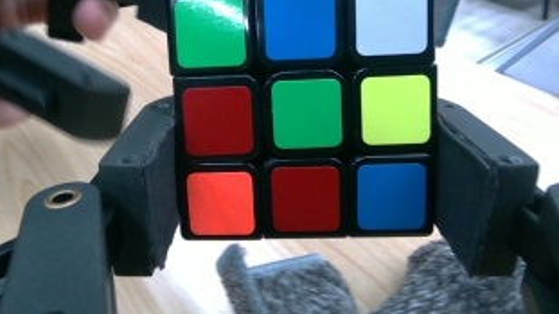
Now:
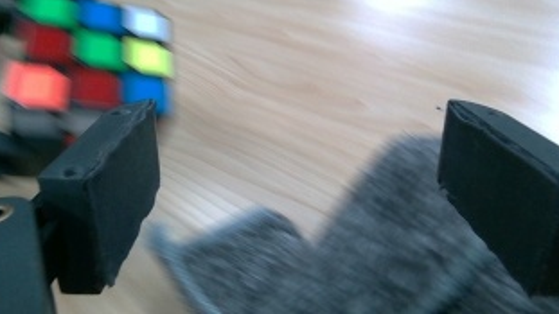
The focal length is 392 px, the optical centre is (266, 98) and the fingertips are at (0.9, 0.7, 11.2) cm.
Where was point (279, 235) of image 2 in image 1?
[330, 287]
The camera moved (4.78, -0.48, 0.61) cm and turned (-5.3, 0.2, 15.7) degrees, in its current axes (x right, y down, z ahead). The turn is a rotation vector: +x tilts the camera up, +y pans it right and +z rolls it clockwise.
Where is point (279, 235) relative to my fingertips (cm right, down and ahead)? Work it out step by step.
Same point in image 1: (330, 287)
Lens distortion: small
Without the rotation = (330, 287) rotated by (5.3, -0.2, -15.7) degrees = (368, 222)
Shift in x = 368 - 279 = 89 px
Pixels from centre = 368 - 266 = 102 px
Depth = (focal length · move right - pixels from centre · move ahead) / shift = (392 · 4.78 - 102 · 0.61) / 89 = (1873.76 - 62.22) / 89 = 1811.54 / 89 = 20.4 cm
Right of the camera = (x - centre x) · depth / focal length = (279 - 266) · 20.4 / 392 = 0.7 cm
Down from the camera = (y - centre y) · depth / focal length = (235 - 98) · 20.4 / 392 = 7.1 cm
From the fingertips = (right, down, depth) - fingertips = (0.7, 7.1, 20.4) - (0.9, 0.7, 11.2) = (-0.2, 6.4, 9.2) cm
Would the fingertips close on that exact spot? no
